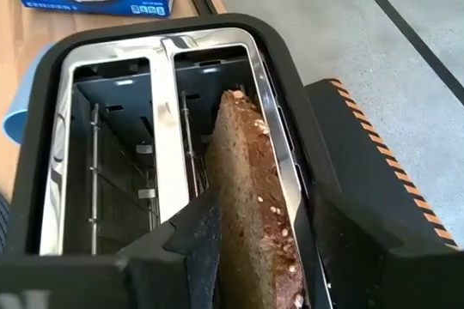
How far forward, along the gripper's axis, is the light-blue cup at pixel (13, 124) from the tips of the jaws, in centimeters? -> 15.0 centimeters from the fingertips.
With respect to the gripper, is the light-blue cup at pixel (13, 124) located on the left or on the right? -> Left, judging by the image.
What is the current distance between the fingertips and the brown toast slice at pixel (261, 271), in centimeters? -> Around 2.8 centimeters to the brown toast slice at pixel (261, 271).
